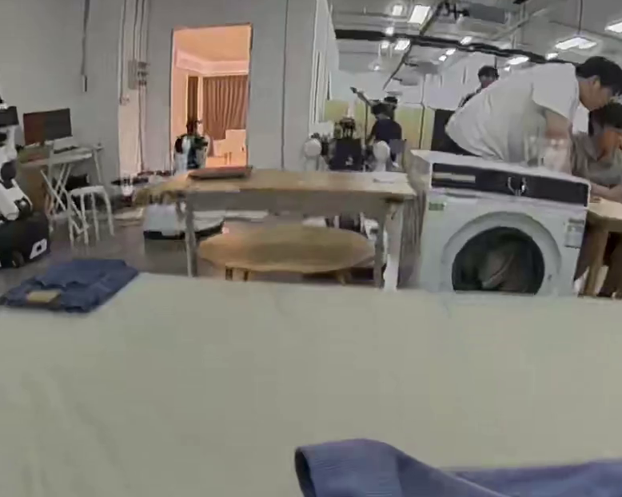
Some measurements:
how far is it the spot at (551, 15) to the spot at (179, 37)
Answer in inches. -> Estimated: 255.8 in.
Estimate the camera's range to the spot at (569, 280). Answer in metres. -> Looks like 1.490 m.
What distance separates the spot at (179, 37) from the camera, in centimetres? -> The depth is 614.8 cm.
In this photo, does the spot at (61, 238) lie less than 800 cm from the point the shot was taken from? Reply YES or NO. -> YES
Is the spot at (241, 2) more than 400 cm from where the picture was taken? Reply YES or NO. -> YES
